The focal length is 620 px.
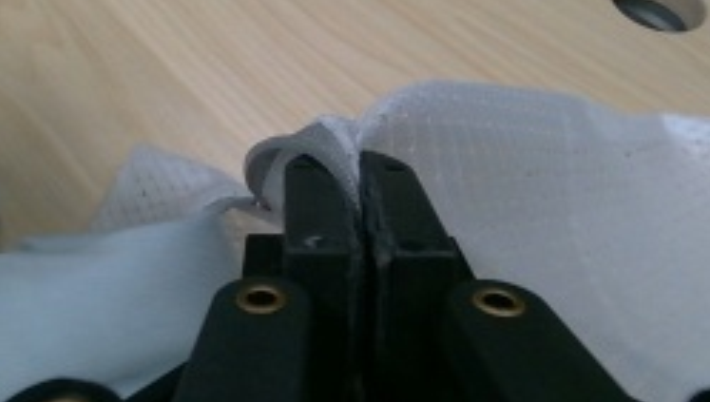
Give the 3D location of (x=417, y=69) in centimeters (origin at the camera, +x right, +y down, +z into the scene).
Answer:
(2.9, -6.3, 30.1)

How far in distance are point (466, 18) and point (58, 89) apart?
0.206 m

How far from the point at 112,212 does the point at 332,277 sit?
185mm

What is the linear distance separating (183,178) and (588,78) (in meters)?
0.198

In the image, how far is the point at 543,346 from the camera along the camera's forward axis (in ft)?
0.215

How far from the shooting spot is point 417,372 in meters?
0.080

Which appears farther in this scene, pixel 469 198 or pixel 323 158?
pixel 469 198

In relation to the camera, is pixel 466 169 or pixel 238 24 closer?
pixel 466 169

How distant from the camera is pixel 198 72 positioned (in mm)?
286

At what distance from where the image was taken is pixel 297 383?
5.9cm

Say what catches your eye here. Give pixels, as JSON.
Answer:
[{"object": "mesh bag", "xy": [588, 198]}]

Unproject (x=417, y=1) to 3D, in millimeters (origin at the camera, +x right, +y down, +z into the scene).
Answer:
(32, -106, 327)

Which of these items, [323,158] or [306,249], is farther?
[323,158]

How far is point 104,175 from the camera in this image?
25.1 cm

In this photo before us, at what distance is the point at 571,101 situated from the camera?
297 mm

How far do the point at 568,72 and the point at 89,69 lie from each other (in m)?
0.231

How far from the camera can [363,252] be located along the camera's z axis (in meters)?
0.090

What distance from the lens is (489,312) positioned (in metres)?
0.071
